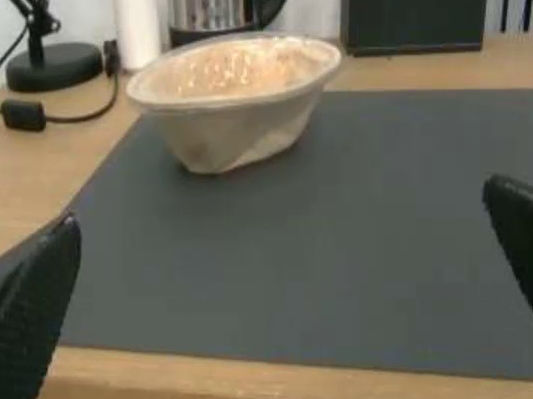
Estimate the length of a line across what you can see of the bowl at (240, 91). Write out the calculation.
True span ≈ 12.9 cm
Opposite edges: (223, 37), (262, 159)
Span in the image = √((262 − 223)² + (159 − 37)²) = 128 px
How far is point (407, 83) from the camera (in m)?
0.613
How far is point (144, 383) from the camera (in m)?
0.231
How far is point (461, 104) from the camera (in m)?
0.538
